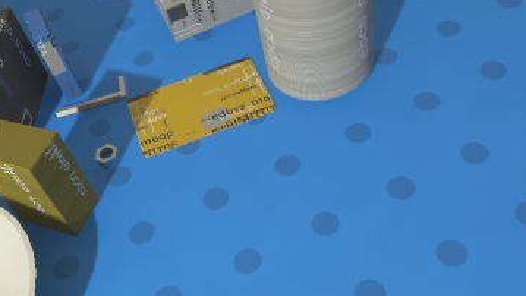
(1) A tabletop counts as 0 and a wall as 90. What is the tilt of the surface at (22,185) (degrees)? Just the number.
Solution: 90
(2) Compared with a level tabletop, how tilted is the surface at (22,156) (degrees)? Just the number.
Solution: 0
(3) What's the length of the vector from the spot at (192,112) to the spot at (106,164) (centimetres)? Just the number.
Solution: 6.3
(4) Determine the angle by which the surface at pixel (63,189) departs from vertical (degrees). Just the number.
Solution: 0
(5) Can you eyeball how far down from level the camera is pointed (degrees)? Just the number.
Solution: 50
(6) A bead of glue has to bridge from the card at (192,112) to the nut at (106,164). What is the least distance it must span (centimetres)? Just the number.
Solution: 1.3
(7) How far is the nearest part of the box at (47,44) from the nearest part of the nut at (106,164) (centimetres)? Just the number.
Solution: 5.9
